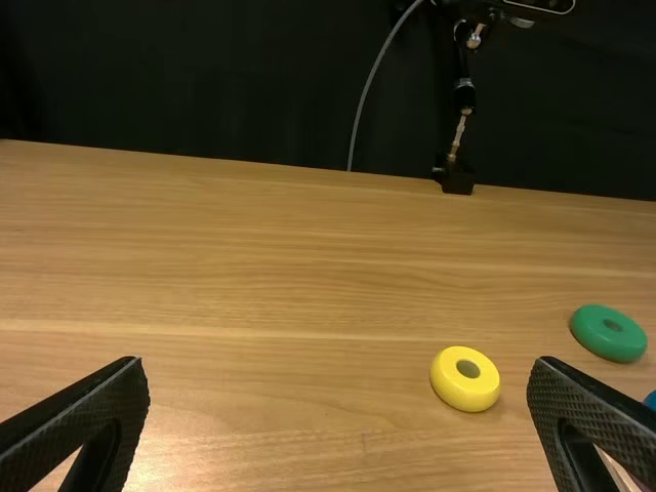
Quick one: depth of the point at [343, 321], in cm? 33.4 cm
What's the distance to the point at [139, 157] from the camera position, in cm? 55.8 cm
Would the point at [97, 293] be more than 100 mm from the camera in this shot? yes
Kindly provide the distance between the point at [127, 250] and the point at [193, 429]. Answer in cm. 20.4 cm
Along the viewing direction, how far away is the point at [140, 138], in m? 0.622 m
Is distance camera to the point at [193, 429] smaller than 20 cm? no
